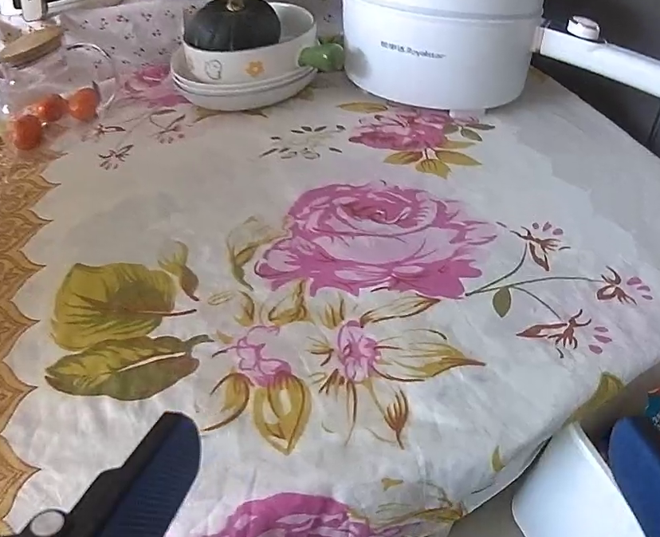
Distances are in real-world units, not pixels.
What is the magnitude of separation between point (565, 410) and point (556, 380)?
0.02m

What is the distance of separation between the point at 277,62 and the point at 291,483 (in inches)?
15.68

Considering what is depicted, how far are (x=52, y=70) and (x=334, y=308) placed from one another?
415 mm

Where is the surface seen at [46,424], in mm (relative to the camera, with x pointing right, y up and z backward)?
(-186, -97, -266)

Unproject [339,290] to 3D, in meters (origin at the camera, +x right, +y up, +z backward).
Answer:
(0.007, -0.015, -0.335)

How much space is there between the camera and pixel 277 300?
0.33 meters

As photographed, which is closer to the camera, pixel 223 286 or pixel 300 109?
pixel 223 286

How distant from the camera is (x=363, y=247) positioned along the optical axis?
35.9 cm

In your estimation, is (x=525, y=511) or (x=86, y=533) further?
(x=525, y=511)

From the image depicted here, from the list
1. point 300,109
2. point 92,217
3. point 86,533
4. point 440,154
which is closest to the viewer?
point 86,533

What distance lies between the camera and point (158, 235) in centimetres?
38.2

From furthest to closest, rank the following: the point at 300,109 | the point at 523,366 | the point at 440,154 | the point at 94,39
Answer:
1. the point at 94,39
2. the point at 300,109
3. the point at 440,154
4. the point at 523,366

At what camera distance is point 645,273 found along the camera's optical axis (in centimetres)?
32.7

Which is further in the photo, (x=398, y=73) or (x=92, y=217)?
(x=398, y=73)

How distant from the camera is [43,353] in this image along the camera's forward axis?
0.30 meters

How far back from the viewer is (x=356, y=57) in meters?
0.49

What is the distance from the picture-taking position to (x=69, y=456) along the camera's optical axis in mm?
253

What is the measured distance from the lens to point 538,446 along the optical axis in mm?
263

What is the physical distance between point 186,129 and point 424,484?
0.42 metres

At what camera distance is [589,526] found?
0.32 meters

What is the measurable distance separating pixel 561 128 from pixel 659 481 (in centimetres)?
48.7

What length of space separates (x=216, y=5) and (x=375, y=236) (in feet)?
1.05

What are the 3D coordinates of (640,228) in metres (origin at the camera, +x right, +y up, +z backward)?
(0.267, 0.037, -0.364)
